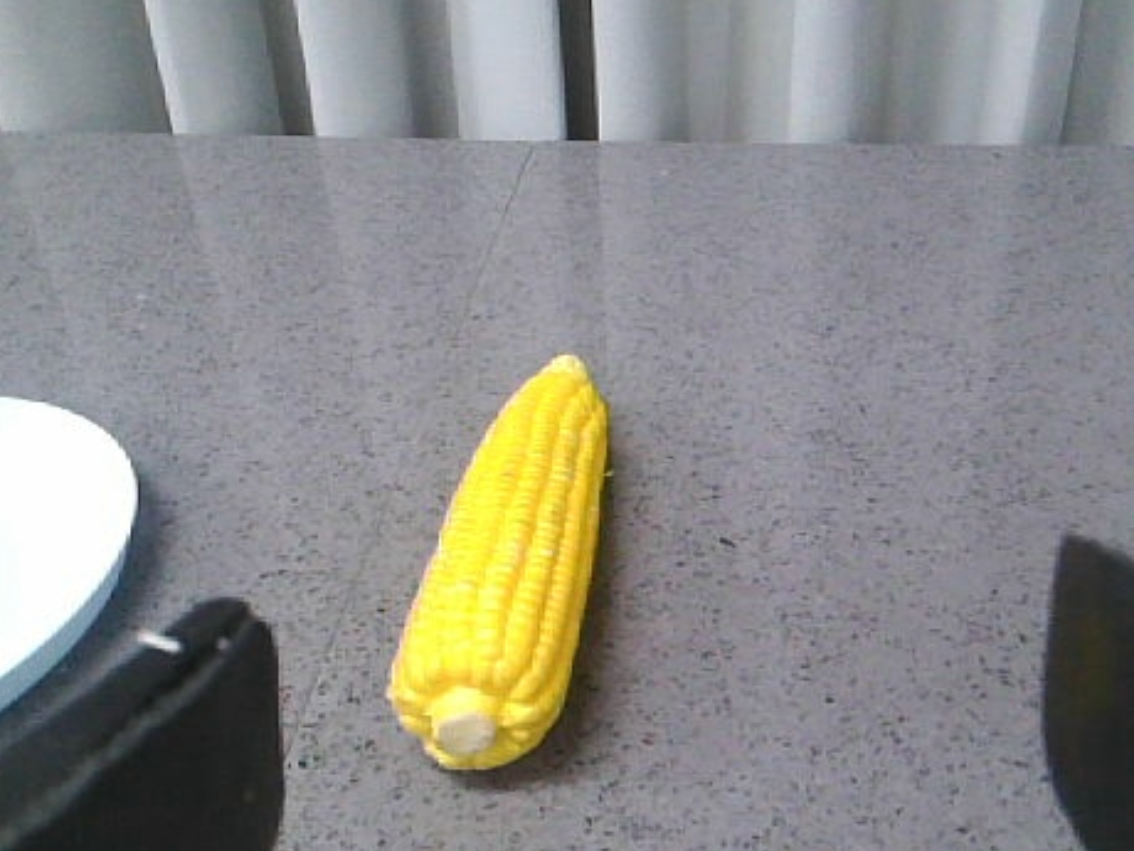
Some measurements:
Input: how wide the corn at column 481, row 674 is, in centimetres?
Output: 4.5 centimetres, roughly.
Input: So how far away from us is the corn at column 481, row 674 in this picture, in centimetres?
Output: I'd estimate 31.5 centimetres.
